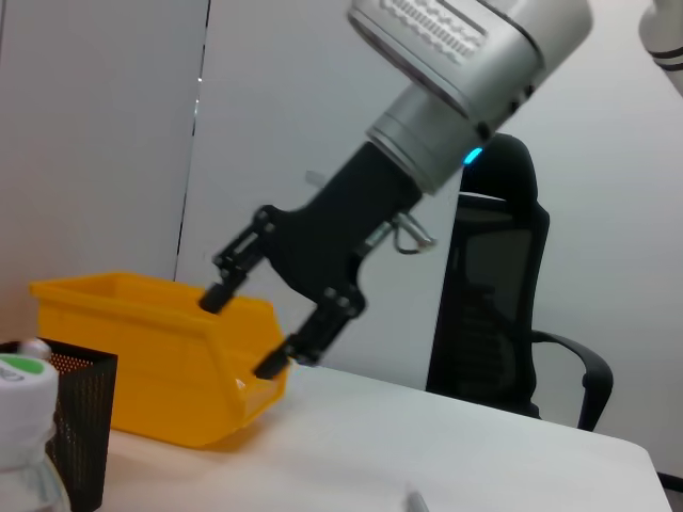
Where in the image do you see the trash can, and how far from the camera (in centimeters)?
(149, 364), 57.1 centimeters

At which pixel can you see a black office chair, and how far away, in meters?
(502,309), 1.901 meters

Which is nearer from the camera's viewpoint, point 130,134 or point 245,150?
point 130,134

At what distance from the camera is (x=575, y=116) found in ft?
8.16

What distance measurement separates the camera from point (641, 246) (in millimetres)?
2478

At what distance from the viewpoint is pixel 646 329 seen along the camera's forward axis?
2.50 m

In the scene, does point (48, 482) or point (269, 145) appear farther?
point (269, 145)

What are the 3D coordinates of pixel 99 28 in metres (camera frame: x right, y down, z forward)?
(-0.253, -0.250, 0.710)

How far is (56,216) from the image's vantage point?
0.69 metres

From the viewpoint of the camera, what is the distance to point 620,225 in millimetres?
2490

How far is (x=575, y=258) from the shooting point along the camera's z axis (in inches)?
100.03

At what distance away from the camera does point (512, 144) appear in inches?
75.16

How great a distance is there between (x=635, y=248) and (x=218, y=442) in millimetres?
2266

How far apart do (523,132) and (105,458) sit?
2.35 m

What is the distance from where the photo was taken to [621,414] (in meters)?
2.56

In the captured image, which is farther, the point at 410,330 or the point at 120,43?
the point at 410,330

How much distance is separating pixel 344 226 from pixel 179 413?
0.862ft

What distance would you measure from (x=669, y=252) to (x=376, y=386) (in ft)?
6.59

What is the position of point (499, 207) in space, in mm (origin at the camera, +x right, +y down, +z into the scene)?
(495, -153, 1946)
